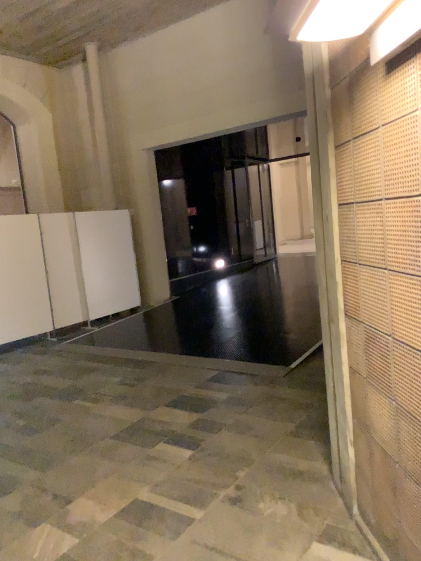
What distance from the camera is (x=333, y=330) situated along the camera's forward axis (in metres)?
2.29

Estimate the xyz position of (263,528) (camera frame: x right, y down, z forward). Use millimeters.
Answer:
(260, 1252, 2330)

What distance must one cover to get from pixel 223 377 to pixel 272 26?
144 inches

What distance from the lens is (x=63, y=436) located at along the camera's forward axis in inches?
143

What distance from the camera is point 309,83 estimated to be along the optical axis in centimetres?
219

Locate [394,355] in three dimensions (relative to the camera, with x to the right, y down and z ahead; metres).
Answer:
(0.67, 0.28, 1.69)

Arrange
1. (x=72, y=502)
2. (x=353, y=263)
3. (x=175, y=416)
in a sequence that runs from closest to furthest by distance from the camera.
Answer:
(x=353, y=263), (x=72, y=502), (x=175, y=416)

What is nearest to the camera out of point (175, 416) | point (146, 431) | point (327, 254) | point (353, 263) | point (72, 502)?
point (353, 263)

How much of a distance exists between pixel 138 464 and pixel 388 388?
6.32 feet

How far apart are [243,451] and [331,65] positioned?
2.38m

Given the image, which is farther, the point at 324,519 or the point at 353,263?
the point at 324,519

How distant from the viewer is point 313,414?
3596mm

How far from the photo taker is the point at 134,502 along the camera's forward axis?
266 cm

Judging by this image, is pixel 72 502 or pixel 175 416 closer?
pixel 72 502

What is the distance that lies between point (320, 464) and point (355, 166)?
188 centimetres

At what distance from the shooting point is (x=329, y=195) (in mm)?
2176

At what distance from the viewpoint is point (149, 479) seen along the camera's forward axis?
2.88 meters

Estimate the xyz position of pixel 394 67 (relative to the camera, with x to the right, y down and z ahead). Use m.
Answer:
(0.58, -0.67, 1.46)

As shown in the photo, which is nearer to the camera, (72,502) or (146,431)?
(72,502)

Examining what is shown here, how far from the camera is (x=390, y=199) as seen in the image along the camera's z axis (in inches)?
62.9

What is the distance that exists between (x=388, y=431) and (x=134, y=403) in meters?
2.81

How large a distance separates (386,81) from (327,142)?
0.61 m

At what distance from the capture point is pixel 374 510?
6.70 feet
